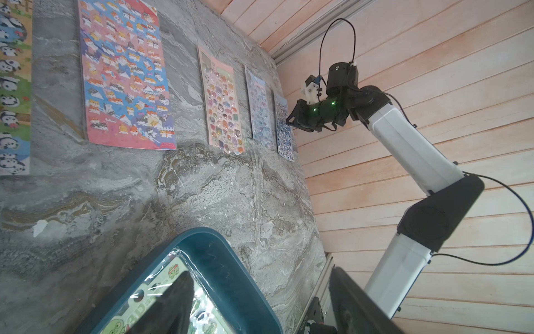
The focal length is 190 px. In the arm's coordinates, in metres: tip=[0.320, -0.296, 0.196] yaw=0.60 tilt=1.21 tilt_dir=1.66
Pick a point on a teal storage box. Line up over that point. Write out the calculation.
Teal storage box: pixel (230, 268)
Going straight down, the gripper lands at: (127, 276)
Error right in the picture ~ 0.101 m
Error up in the picture ~ 0.009 m
Picture right, in the arm's axes = (cos(yaw), sin(yaw)) = (cos(0.60), sin(0.60)) = (0.825, 0.565)
Picture up, in the arm's axes = (-sin(yaw), cos(yaw)) = (-0.565, 0.825)
Move = error right * picture right + error up * picture up = 0.101 * (0.825, 0.565) + 0.009 * (-0.565, 0.825) = (0.078, 0.064) m
Target = tip + move = (0.320, -0.296) + (0.078, 0.064) = (0.398, -0.232) m
Length of the move = sqrt(0.078**2 + 0.064**2) = 0.101 m
Lined up before moving (within 0.02 m)? 0.101 >= 0.02, so no
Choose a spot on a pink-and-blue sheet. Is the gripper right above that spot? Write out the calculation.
Pink-and-blue sheet: pixel (124, 81)
Going straight down, the gripper lands at: (127, 276)
Error right in the picture ~ -0.064 m
Error up in the picture ~ 0.204 m
Picture right, in the arm's axes = (cos(yaw), sin(yaw)) = (cos(0.60), sin(0.60)) = (0.825, 0.565)
Picture up, in the arm's axes = (-sin(yaw), cos(yaw)) = (-0.565, 0.825)
Move = error right * picture right + error up * picture up = -0.064 * (0.825, 0.565) + 0.204 * (-0.565, 0.825) = (-0.168, 0.132) m
Target = tip + move = (0.320, -0.296) + (-0.168, 0.132) = (0.152, -0.164) m
Length of the move = sqrt((-0.168)**2 + 0.132**2) = 0.214 m
Lined up (within 0.02 m)? 0.214 >= 0.02, so no
